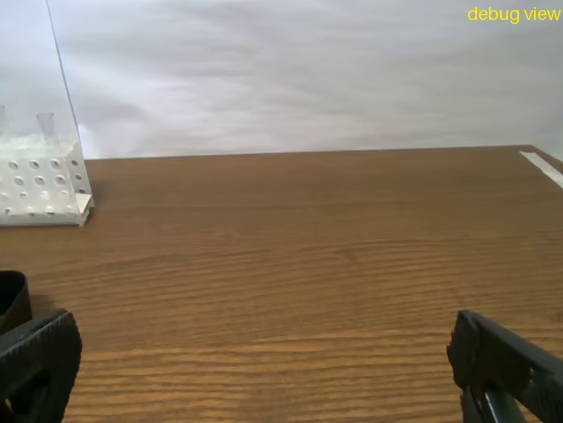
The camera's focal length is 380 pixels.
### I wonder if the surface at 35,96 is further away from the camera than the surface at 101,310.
Yes.

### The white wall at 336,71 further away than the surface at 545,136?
No.

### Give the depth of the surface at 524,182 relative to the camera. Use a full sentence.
The distance from the camera to the surface at 524,182 is 57.0 cm.

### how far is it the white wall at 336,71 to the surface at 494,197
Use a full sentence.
The straight-line distance between the white wall at 336,71 and the surface at 494,197 is 28.6 cm.

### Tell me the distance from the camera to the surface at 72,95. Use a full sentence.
The z-distance from the camera to the surface at 72,95 is 54.1 cm.

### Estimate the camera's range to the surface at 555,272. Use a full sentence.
In camera coordinates, the surface at 555,272 has a depth of 39.7 cm.

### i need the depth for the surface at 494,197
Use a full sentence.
The z-distance from the camera to the surface at 494,197 is 52.5 cm.

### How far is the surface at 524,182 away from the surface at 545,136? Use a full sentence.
The surface at 524,182 and the surface at 545,136 sit about 19.1 cm from each other.

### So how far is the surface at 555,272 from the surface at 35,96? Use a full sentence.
Between the surface at 555,272 and the surface at 35,96, the distance is 68.4 cm.

